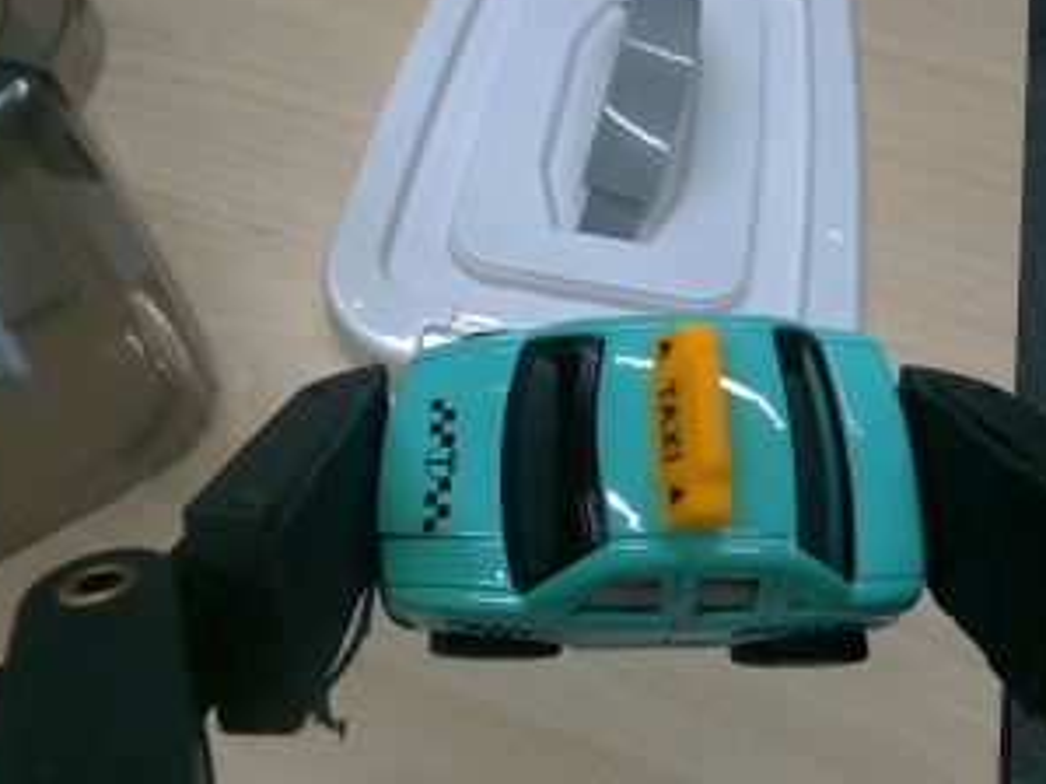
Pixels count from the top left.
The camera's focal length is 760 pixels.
### Would the gripper, opening to 26 millimeters, be too small for the teal toy taxi?
yep

### The teal toy taxi doesn't move, so does the lid have to travel farther from the camera or closer to the camera to get to it?
closer

### To drag the teal toy taxi across to the lid, does it go up or down in the image?
up

